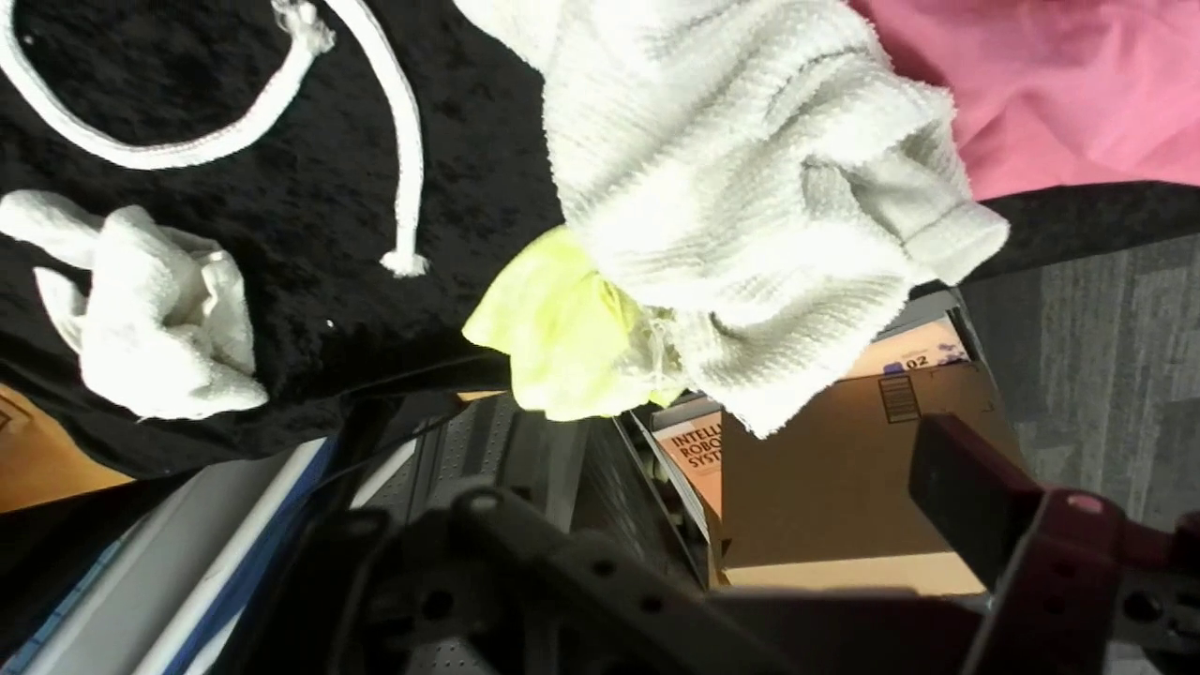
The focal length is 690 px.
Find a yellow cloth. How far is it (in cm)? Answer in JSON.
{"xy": [556, 317], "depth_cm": 42.7}
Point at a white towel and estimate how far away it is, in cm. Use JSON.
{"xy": [760, 176], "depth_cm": 26.2}
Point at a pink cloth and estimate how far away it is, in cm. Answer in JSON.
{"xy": [1069, 73], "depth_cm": 27.3}
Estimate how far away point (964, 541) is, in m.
0.139
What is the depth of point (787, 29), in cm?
25.3
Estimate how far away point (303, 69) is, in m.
0.367
